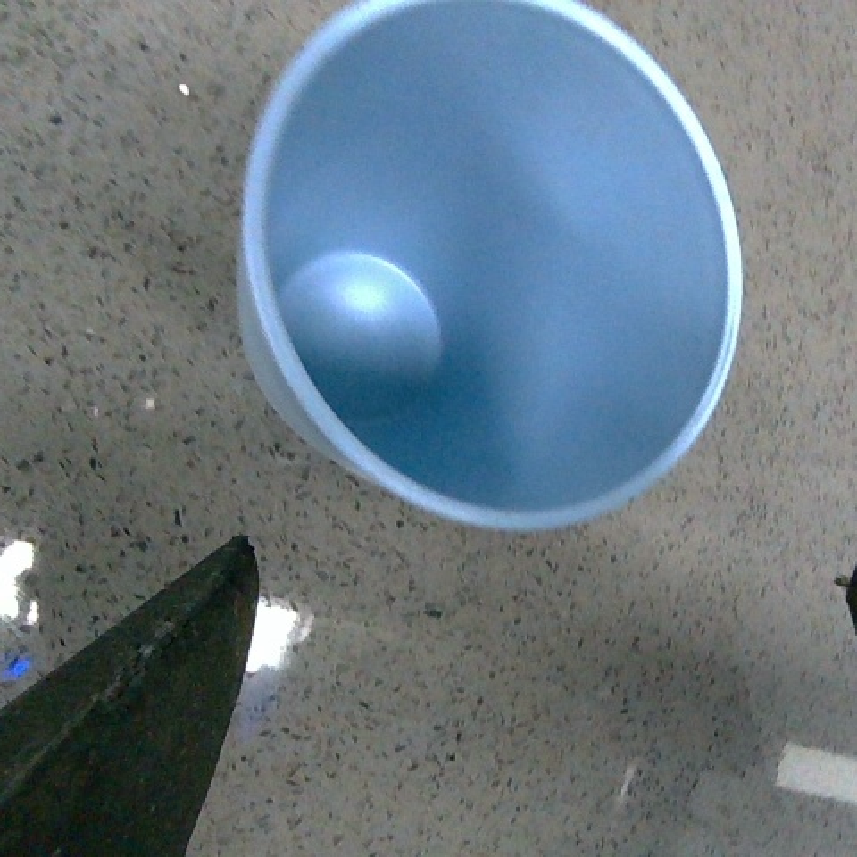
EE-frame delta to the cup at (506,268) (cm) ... 1 to the left; 2 up; 8 forward
